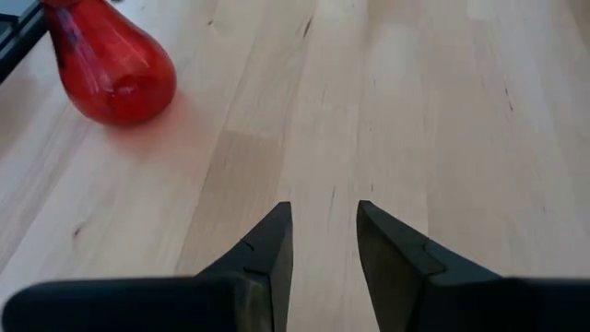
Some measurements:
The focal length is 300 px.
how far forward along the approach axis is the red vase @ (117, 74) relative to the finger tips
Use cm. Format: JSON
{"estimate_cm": 10.1}
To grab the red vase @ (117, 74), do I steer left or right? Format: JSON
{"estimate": "left"}
